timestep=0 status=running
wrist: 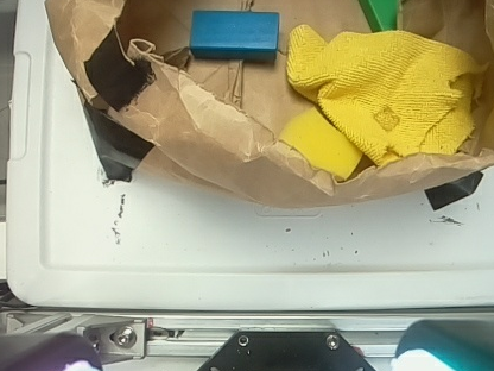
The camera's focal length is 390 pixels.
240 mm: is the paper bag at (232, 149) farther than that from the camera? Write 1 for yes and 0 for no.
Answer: 0
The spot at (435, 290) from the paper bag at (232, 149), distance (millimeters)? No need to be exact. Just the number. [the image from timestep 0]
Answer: 195
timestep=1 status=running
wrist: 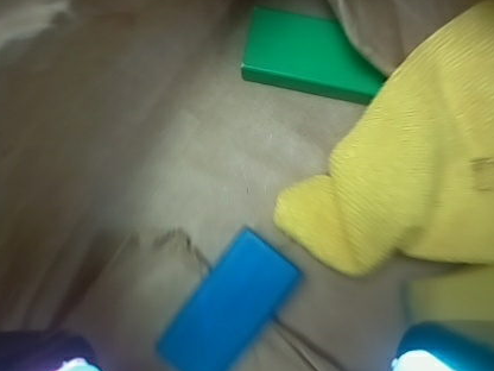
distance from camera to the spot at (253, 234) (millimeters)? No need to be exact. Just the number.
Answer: 155
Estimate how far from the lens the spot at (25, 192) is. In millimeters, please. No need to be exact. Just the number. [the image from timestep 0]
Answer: 279
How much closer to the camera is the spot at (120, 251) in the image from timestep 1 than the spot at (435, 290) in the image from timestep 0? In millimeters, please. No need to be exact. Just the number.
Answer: 98
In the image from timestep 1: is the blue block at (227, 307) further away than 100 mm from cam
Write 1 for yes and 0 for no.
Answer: 1
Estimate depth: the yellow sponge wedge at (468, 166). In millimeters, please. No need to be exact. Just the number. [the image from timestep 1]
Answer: 163
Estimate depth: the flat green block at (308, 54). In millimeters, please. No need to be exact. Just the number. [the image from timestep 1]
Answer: 173
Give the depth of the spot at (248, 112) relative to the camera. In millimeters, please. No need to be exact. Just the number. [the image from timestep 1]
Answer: 185
